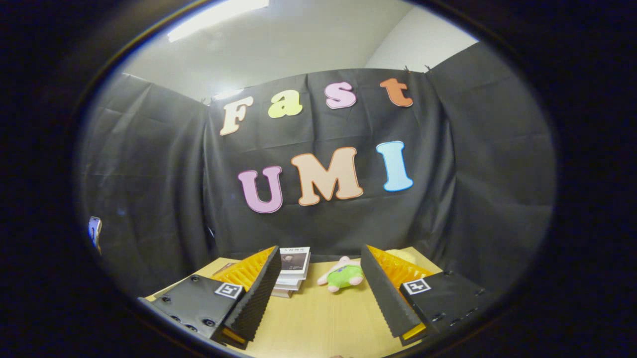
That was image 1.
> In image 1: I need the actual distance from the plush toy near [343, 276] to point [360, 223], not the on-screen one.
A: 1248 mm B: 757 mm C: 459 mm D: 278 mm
C
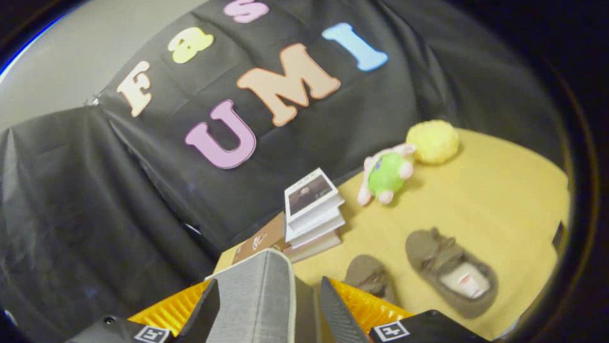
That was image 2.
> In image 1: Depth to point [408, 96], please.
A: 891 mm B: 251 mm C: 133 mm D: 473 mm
A
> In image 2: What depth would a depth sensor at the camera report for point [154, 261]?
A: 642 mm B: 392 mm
A
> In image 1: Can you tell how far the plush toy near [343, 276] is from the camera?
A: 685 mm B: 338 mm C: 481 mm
C
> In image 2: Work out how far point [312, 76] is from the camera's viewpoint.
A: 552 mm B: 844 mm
B
